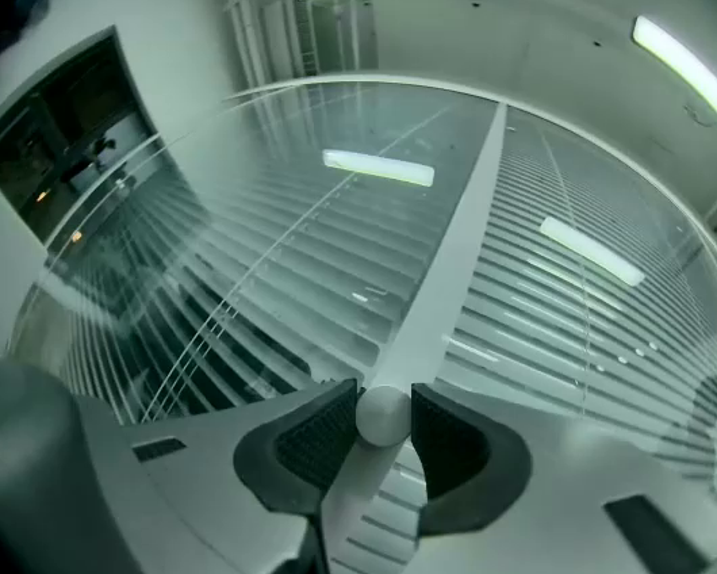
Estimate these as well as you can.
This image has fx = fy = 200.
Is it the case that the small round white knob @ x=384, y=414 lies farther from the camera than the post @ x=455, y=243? Nope.
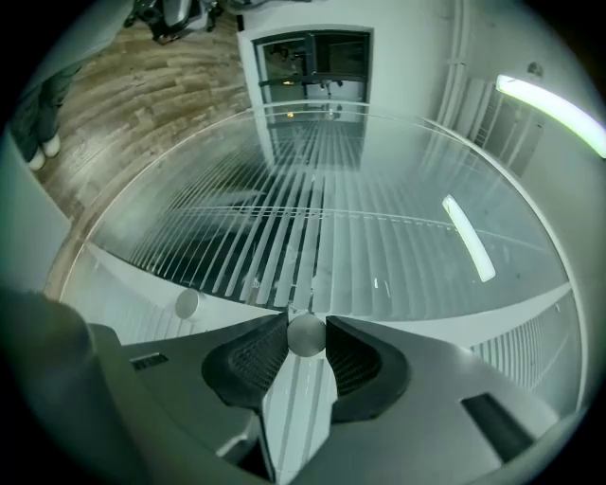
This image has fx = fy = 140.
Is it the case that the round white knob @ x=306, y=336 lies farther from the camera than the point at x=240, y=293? Nope.
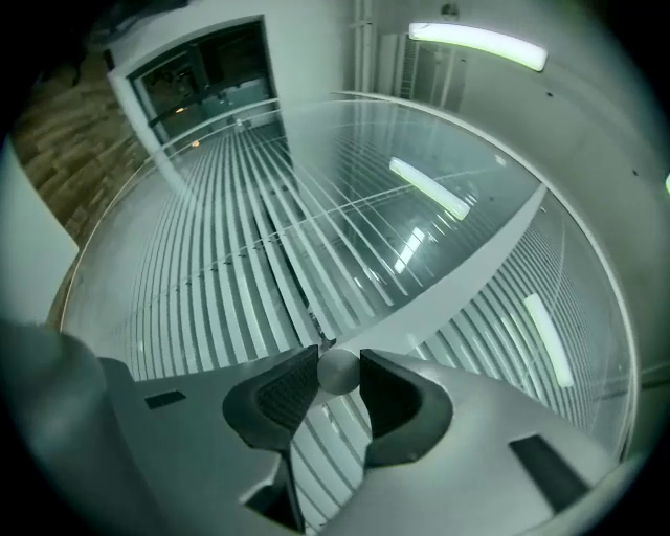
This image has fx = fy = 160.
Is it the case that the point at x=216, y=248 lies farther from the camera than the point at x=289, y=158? Nope.
